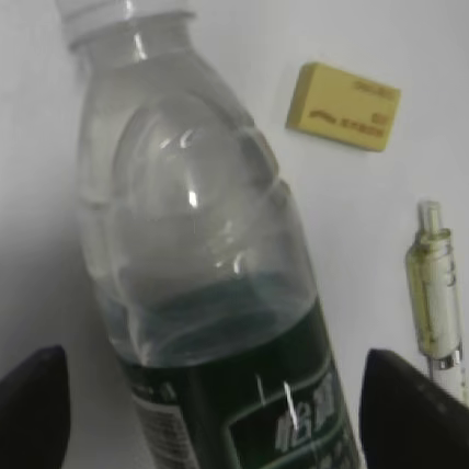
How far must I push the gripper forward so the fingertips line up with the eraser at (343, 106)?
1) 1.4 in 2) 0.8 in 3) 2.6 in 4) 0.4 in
3
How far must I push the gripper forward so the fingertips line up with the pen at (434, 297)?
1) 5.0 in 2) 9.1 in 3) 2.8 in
3
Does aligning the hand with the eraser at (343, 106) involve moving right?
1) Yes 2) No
1
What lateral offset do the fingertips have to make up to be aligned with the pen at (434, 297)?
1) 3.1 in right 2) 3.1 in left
1
